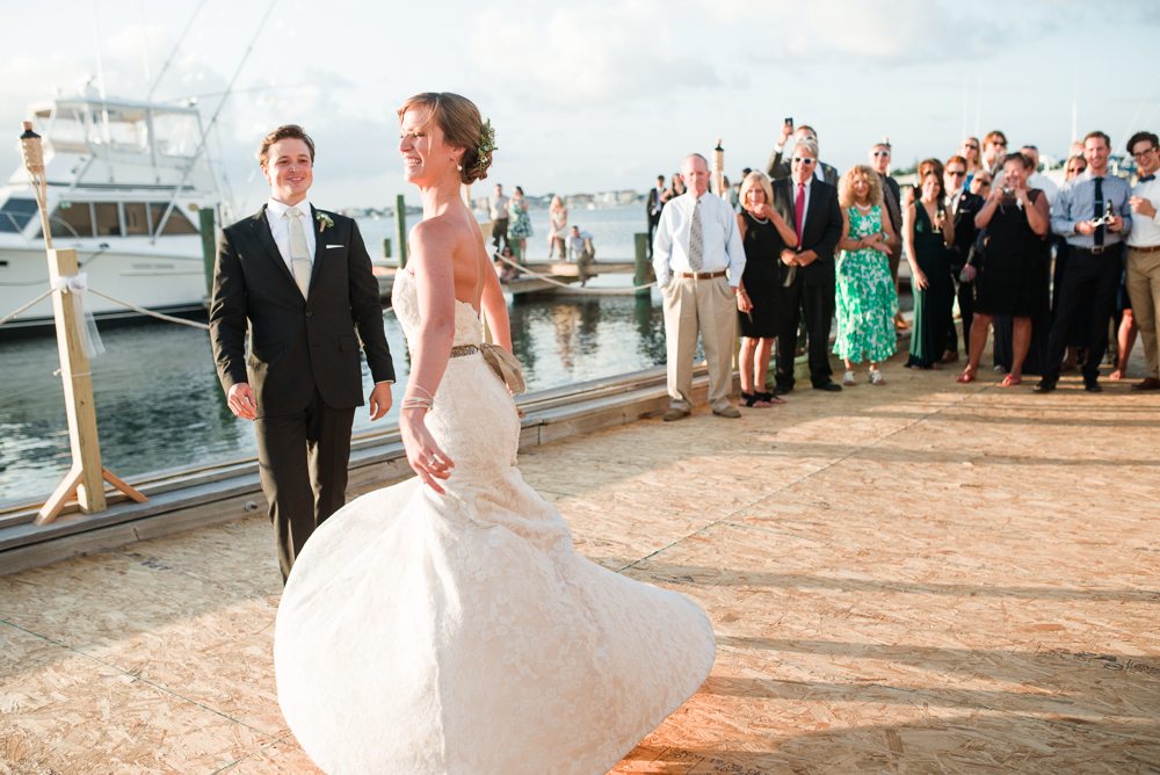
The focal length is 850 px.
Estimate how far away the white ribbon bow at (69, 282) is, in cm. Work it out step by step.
Endpoints: (51, 286), (86, 283)
Physical size ≈ 17.8 cm
Size in the image = √((86 − 51)² + (286 − 283)²) = 35 px
Distance = focal length × physical size / size in the image = 850 × 17.8 / 35 = 432.3 cm
